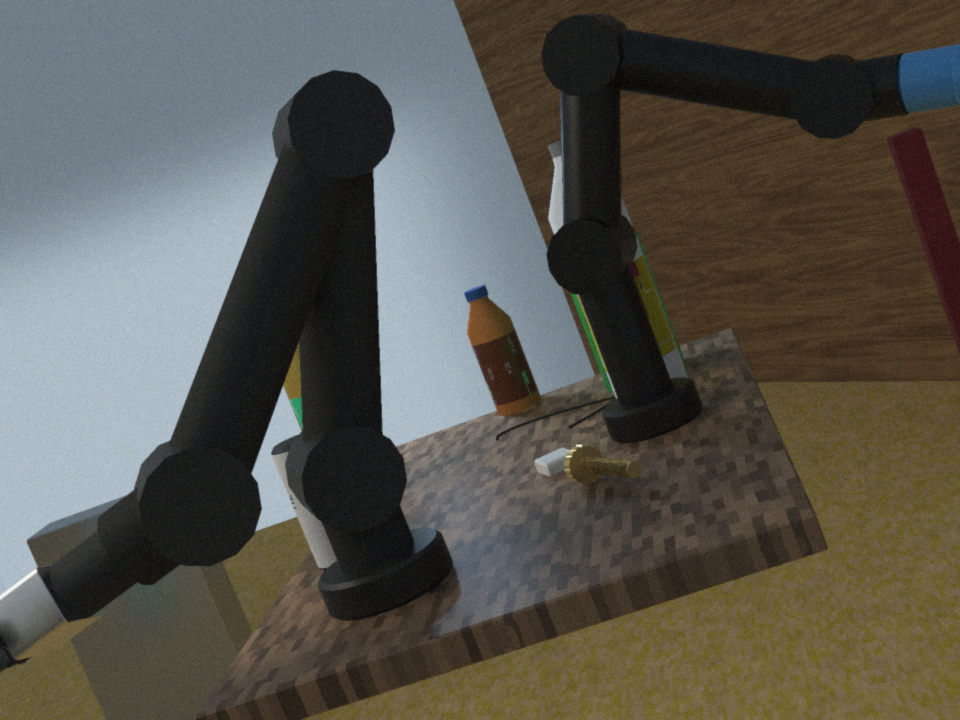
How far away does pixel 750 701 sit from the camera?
2883 millimetres

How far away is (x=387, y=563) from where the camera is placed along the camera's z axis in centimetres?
117.1

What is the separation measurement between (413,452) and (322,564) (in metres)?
0.444

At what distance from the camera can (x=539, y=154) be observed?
641.1 cm

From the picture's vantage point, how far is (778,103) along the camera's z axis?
1339 mm

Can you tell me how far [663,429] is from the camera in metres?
1.385

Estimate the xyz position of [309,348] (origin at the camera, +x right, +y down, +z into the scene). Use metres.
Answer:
(-0.146, -0.010, 1.168)

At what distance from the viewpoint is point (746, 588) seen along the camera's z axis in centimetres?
349.6

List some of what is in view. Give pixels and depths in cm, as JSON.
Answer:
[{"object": "bolt", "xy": [593, 465], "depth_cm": 128.1}]

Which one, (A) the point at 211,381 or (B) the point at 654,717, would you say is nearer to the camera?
(A) the point at 211,381

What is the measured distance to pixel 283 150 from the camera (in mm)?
1155

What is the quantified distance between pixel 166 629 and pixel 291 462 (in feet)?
9.996

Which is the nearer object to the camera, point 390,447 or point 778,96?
point 390,447

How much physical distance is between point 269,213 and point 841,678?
2091 millimetres

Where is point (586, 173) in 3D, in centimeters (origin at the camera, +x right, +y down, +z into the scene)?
(10.6, -18.6, 136.0)

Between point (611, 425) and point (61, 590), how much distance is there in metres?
0.591

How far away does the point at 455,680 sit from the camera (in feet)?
11.938
